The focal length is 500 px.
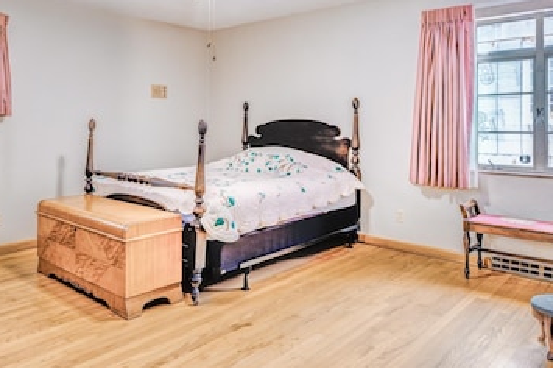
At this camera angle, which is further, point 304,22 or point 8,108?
point 304,22

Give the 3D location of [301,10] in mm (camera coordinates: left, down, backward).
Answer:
(-226, -1799, -5392)

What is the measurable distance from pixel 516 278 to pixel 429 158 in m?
1.19

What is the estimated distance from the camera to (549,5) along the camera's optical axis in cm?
428

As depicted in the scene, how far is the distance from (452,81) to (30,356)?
3.90 m

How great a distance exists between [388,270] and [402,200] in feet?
3.01

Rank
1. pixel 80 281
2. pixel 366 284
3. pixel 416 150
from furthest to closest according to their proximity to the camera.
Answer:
pixel 416 150
pixel 366 284
pixel 80 281

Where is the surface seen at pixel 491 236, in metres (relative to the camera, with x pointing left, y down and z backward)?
(-1.78, 0.45, -4.59)

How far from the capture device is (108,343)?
2.58 meters

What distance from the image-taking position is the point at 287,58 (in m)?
5.65

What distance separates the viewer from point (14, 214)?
435 centimetres

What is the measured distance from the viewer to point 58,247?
11.5ft

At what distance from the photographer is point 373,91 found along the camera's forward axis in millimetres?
5115

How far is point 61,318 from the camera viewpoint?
2.87 m

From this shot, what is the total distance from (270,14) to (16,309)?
4.00 meters

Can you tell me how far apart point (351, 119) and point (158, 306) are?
2.93 m

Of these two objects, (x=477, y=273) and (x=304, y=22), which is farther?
(x=304, y=22)

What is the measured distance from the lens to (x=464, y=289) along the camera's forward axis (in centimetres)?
394

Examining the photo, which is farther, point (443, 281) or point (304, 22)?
point (304, 22)

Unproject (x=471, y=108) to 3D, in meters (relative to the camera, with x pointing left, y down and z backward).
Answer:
(-1.59, -0.62, -4.56)

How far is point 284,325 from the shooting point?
9.96 ft

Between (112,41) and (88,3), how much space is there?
474 millimetres

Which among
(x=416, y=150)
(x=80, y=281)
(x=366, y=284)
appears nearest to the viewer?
(x=80, y=281)
